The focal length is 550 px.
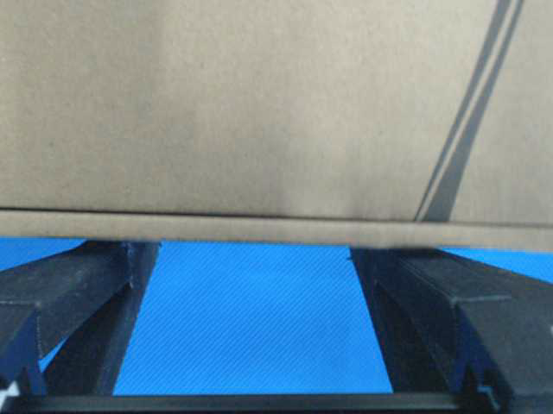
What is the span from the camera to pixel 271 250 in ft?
0.67

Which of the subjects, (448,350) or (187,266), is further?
(187,266)

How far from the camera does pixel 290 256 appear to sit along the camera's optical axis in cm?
20.3

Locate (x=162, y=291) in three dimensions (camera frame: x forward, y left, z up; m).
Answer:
(0.203, 0.038, -0.033)

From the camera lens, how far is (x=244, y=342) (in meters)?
0.20

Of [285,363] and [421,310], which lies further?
[285,363]

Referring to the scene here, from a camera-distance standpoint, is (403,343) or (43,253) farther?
(43,253)

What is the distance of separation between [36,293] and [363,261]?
3.33 inches

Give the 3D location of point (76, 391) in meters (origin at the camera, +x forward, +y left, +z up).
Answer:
(0.121, 0.042, -0.041)

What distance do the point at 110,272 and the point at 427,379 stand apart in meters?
0.07

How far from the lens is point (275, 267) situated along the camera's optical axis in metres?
0.20

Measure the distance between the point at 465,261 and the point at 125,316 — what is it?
0.268 feet

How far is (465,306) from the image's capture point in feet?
0.30

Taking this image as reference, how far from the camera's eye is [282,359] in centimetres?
20.3

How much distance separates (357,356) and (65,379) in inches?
4.51

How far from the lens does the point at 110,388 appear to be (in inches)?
5.04

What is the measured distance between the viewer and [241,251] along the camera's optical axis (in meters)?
0.20

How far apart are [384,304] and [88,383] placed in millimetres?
73

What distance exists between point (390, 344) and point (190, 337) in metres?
0.09

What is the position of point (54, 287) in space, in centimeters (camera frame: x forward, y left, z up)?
(10.2, 3.9, -1.6)

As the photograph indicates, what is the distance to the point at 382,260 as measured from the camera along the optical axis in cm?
13.3
